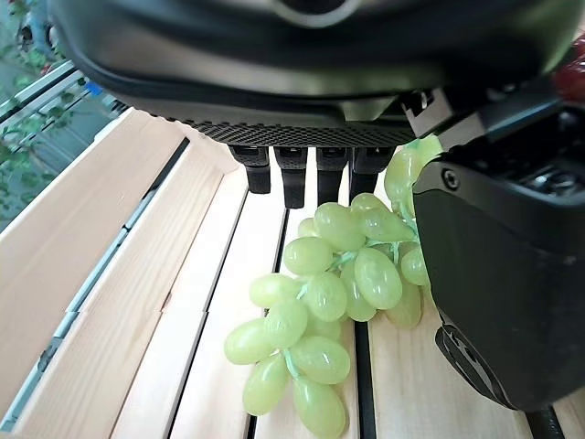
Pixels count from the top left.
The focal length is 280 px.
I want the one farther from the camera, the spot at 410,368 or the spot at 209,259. The spot at 209,259
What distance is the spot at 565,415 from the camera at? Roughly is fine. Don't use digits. One hundred eight millimetres
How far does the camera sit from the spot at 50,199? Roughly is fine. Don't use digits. Two hundred nineteen millimetres
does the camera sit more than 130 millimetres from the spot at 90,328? Yes
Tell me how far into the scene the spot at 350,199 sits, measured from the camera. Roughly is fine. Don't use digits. One hundred fifty-six millimetres
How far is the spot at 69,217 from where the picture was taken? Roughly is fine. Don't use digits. Two hundred twenty-six millimetres
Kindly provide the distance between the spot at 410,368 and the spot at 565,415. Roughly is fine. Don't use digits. Fifty-eight millimetres
